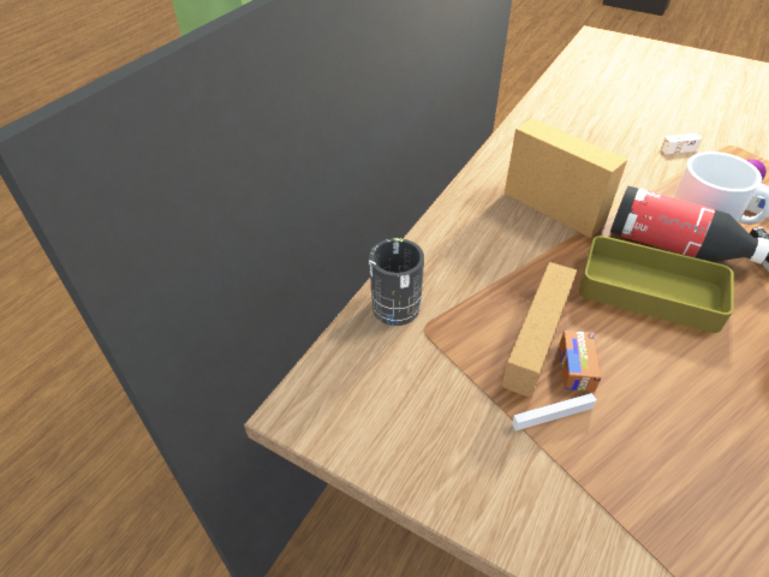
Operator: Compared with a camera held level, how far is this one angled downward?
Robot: approx. 46°
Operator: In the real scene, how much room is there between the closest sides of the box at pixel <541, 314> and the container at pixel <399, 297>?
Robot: approx. 12 centimetres
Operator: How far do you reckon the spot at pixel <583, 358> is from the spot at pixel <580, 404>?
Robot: approx. 5 centimetres
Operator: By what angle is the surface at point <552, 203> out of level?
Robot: approx. 90°
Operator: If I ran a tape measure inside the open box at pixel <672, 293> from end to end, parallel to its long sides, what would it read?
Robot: approx. 16 centimetres
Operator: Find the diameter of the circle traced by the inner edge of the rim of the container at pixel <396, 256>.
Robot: approx. 5 centimetres
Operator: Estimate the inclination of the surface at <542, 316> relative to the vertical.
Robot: approx. 90°
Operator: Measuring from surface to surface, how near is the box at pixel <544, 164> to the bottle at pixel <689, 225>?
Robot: approx. 1 centimetre
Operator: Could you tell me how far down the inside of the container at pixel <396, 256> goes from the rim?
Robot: approx. 8 centimetres
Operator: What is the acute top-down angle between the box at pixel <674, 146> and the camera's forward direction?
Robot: approx. 81°
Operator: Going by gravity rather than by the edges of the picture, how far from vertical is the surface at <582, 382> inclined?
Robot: approx. 1°
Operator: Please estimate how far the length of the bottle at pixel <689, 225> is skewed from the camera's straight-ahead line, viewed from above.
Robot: approx. 61°
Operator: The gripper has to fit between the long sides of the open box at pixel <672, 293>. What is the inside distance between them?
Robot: approx. 8 centimetres
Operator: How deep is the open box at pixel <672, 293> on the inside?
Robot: approx. 3 centimetres
